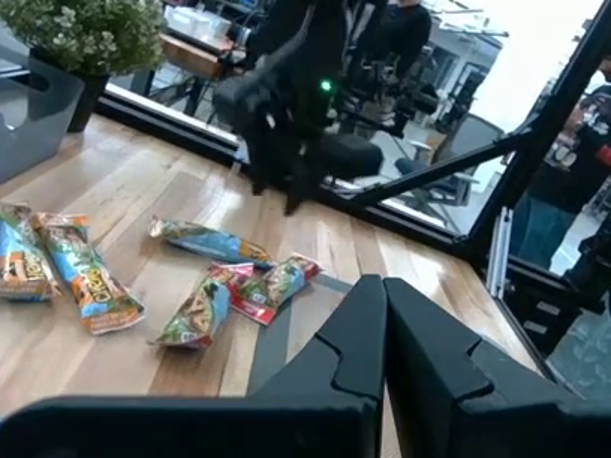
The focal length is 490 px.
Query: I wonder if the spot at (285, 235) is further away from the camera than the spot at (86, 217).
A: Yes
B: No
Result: A
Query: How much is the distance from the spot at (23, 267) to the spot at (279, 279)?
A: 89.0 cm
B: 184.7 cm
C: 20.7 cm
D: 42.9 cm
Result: C
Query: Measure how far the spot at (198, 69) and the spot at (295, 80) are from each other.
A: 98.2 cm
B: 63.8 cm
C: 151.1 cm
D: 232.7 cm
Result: A
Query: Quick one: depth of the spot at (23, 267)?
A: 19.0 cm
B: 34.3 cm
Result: B
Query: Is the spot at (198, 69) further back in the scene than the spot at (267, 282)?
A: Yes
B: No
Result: A
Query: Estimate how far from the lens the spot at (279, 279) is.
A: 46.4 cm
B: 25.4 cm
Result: A
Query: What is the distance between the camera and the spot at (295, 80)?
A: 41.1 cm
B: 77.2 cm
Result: A
